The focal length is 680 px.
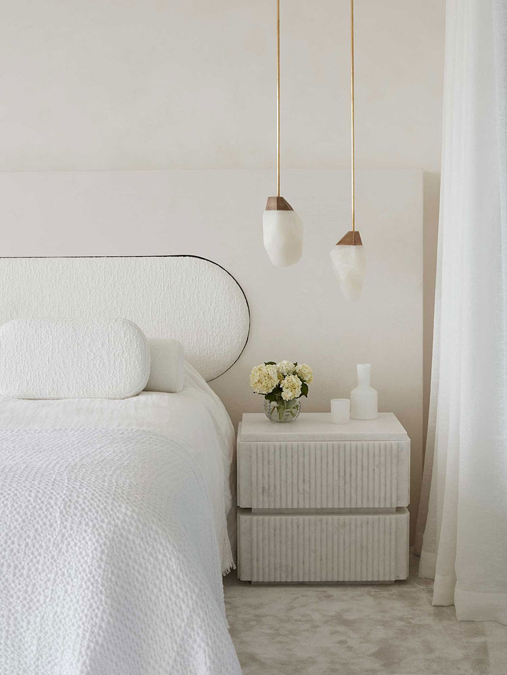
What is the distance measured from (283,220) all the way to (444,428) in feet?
2.85

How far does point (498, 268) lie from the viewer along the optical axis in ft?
6.12

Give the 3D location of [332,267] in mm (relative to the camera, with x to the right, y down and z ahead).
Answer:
(266, -234, 2289)

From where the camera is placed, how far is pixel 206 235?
267 cm

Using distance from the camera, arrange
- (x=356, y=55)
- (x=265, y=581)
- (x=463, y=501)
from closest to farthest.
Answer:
(x=463, y=501)
(x=265, y=581)
(x=356, y=55)

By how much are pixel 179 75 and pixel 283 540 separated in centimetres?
182

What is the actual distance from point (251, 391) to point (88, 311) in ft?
2.33

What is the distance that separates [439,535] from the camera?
2201mm

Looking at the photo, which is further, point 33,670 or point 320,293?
point 320,293

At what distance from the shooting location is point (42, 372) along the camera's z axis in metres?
2.17

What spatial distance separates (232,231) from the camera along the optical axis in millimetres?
2656

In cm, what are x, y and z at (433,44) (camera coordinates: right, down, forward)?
(71, -116, 269)

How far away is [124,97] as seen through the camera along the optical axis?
8.99 feet

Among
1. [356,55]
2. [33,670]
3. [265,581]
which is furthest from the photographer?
[356,55]

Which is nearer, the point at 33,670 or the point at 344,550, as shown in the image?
the point at 33,670

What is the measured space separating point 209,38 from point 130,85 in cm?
36

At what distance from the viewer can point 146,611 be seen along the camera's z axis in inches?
43.3

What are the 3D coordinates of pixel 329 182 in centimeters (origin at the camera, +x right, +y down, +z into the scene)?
(30, -60, 264)

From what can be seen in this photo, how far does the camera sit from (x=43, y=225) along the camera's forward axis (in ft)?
8.81

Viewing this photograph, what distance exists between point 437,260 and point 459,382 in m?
0.51

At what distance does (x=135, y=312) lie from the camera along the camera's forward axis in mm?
2662

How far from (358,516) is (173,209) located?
1340 mm
